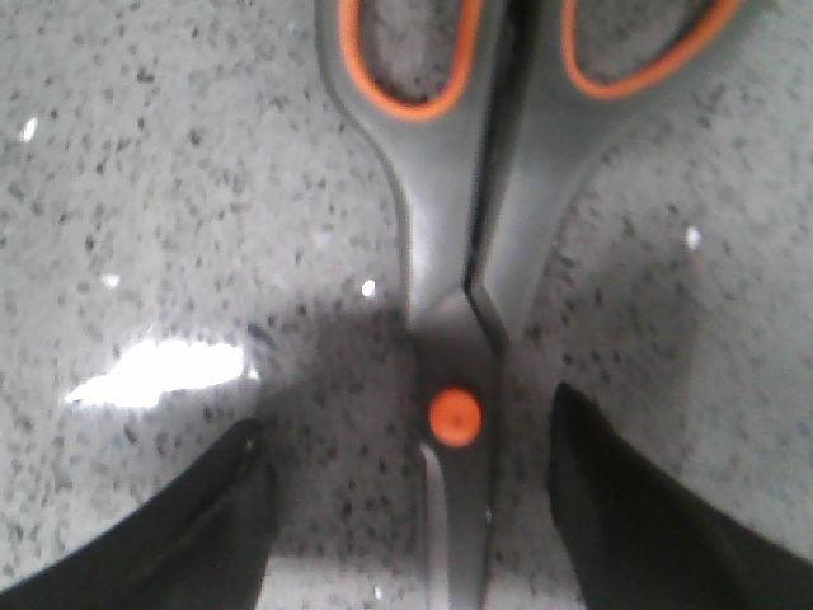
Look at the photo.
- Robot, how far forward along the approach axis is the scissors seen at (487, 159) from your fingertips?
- 18 millimeters
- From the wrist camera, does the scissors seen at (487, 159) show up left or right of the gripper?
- Right
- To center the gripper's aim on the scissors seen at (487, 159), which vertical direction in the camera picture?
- Up
